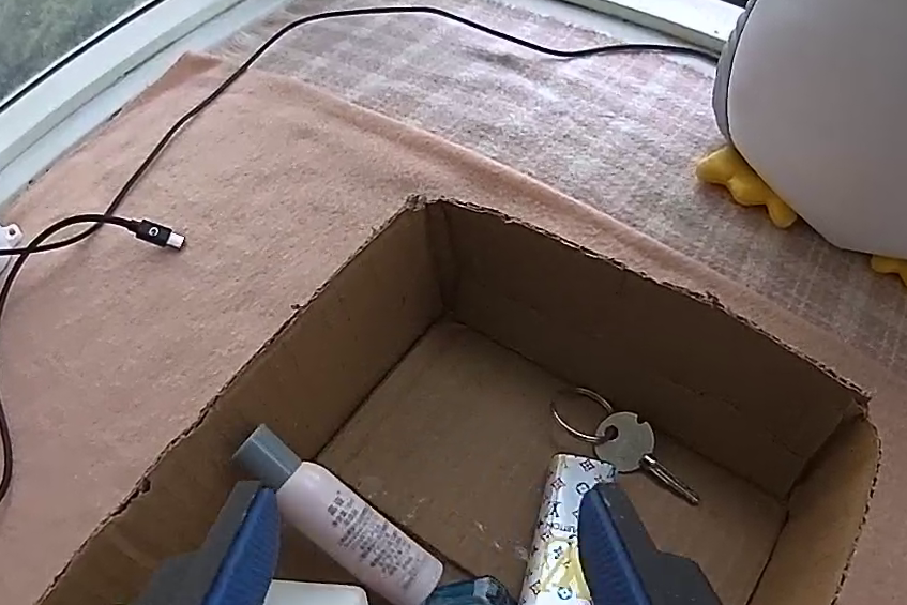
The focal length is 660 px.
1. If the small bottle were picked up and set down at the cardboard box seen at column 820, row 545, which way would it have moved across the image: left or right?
right
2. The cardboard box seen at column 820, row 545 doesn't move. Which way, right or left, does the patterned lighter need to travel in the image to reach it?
right
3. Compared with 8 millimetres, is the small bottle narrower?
nope
